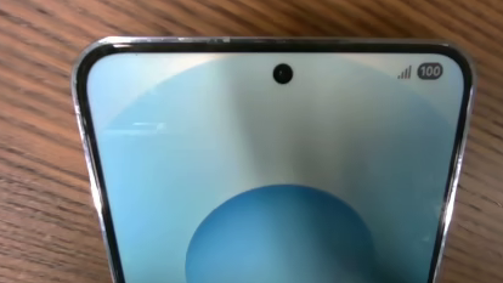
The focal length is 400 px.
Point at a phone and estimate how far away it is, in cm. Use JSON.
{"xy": [275, 143], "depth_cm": 7.3}
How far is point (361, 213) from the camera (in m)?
0.080
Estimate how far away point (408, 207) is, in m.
0.080
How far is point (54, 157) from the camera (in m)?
0.077
